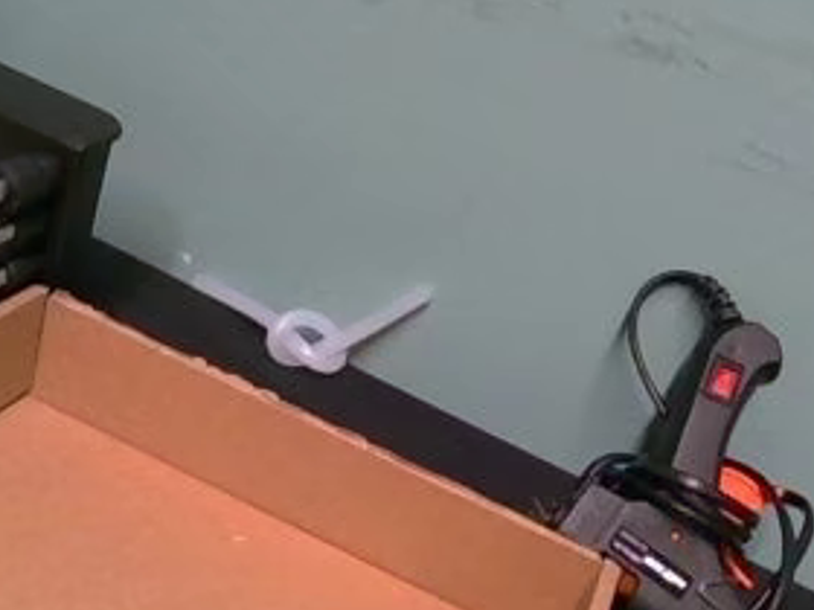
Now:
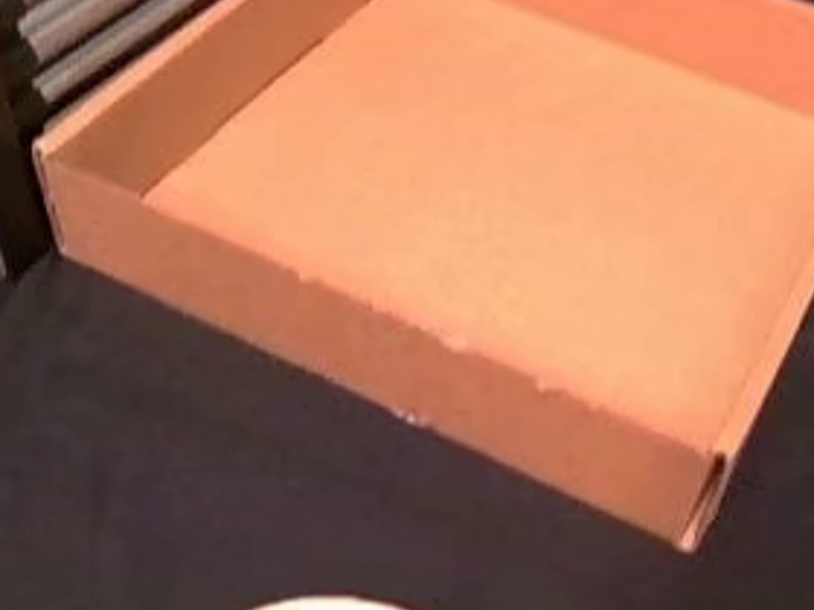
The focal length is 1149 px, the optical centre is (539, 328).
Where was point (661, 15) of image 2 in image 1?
[327, 492]
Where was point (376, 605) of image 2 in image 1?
out of view
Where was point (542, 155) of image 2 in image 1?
out of view
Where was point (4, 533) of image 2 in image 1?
out of view
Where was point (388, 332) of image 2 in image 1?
out of view
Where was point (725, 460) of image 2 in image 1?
out of view
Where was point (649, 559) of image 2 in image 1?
out of view
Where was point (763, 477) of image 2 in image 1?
out of view
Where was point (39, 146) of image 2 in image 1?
out of view
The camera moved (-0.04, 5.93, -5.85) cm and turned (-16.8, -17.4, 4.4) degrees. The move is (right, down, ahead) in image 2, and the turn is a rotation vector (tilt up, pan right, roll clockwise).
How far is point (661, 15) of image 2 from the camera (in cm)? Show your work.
Same point in image 1: (327, 492)
Lens distortion: small
With the camera's turn undone = (327, 492) rotated by (16.8, 17.4, -4.4) degrees = (681, 153)
Disparity in y = 153 − 15 = 138 px
Pixels from centre = 153 − 328 = -175 px
Depth = (focal length × move down − pixels from centre × move ahead) ÷ disparity = (1149 × 5.93 − (-175) × (-5.85)) ÷ 138 = (6813.57 − 1023.75) ÷ 138 = 5789.82 ÷ 138 = 42.0 cm
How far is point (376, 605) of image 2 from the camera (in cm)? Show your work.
Same point in image 1: out of view, so can't triangulate
Depth ≈ 26.0 cm
